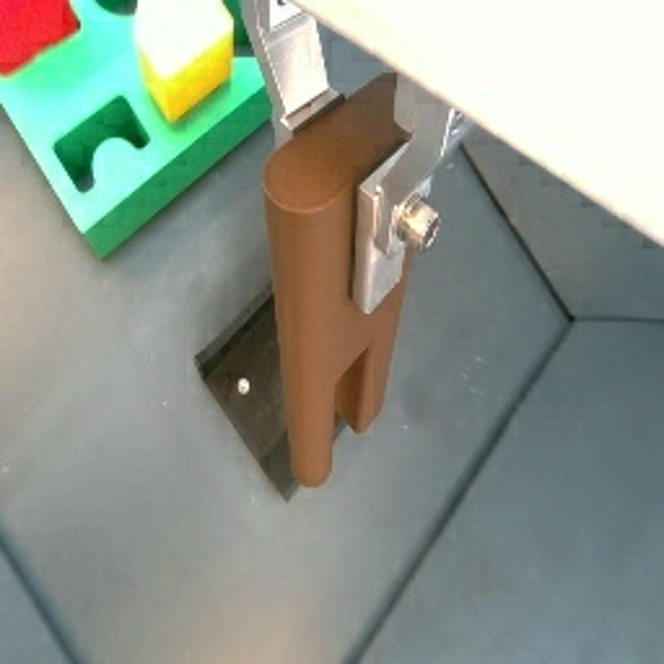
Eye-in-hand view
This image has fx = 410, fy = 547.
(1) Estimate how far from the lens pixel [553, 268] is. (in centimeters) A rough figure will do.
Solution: around 43 centimeters
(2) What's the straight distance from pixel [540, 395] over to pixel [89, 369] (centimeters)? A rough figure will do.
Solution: around 42 centimeters
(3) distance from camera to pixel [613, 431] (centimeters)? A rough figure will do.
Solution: around 37 centimeters
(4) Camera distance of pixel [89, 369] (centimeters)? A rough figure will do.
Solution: around 33 centimeters
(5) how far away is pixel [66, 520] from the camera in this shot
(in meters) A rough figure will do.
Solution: around 0.31 meters
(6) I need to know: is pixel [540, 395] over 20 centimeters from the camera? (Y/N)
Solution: Y
